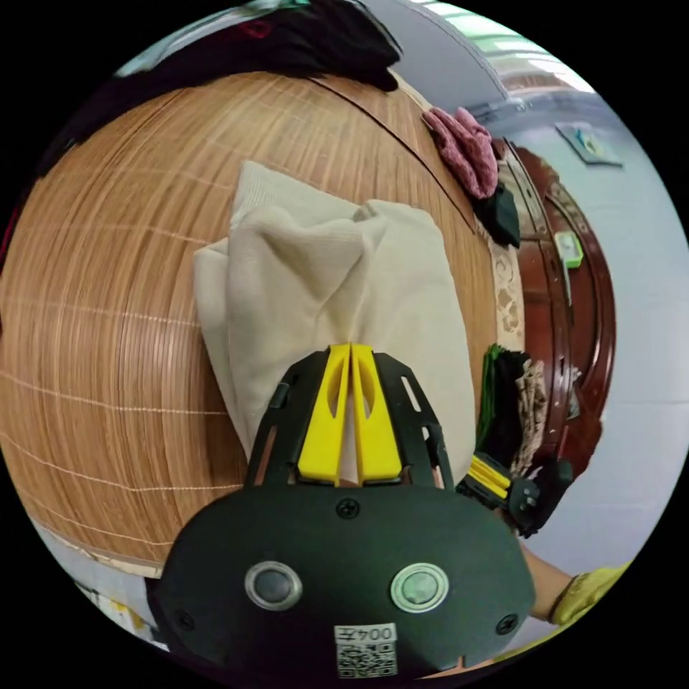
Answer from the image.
Taking 2 m as the threshold, is the point at (x=507, y=288) beyond it from the camera? Write 1 for yes and 0 for no. Answer: 0
For this image, determine the depth of the point at (x=449, y=214). Report lengths in m. Answer: 0.448 m
Distance from camera to the point at (x=199, y=357): does it exceed 0.2 m? Write 1 for yes and 0 for no. Answer: 0
What is the depth value of the point at (x=199, y=438) (m)? Answer: 0.138 m
Q: distance between the point at (x=199, y=438) and the point at (x=230, y=455) (m)? Answer: 0.032 m
Depth to the point at (x=230, y=455), please. Report lengths in m. Answer: 0.153 m
The point at (x=491, y=244) — depth (m)? Answer: 0.741 m
Camera-to-point at (x=507, y=453) range (m)? Answer: 0.467 m
